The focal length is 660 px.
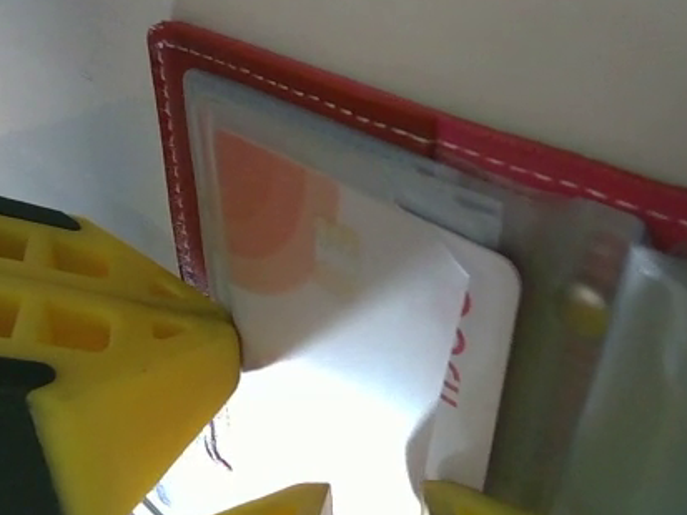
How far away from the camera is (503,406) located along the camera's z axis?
0.078m

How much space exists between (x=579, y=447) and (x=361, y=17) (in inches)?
2.19

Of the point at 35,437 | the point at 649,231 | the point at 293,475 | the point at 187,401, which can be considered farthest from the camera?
the point at 293,475

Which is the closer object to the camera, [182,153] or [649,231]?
[649,231]

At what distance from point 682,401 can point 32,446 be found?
0.263ft

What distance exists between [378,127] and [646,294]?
37mm

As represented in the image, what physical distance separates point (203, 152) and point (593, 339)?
66mm

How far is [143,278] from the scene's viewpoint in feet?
0.387

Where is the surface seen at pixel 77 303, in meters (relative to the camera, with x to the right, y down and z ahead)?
(-0.042, 0.007, 0.104)

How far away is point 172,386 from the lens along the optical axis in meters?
0.104

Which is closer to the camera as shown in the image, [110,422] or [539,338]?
[539,338]

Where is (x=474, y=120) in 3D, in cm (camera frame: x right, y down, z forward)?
(1.4, -1.5, 7.2)

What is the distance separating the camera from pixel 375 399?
3.76 inches

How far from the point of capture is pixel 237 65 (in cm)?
9.5

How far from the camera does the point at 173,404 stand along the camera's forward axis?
4.17 inches

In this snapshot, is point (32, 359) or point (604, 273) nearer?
point (604, 273)

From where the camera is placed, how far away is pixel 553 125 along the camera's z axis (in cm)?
6.5

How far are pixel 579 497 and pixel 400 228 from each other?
3.8 centimetres

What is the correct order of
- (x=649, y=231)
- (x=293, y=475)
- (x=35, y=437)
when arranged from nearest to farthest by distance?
(x=649, y=231)
(x=35, y=437)
(x=293, y=475)

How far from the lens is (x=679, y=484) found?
0.213ft

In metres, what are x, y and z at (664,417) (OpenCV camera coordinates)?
(0.032, 0.016, 0.063)

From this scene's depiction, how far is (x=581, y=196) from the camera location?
64 millimetres

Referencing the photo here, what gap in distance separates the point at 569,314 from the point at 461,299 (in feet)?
0.043
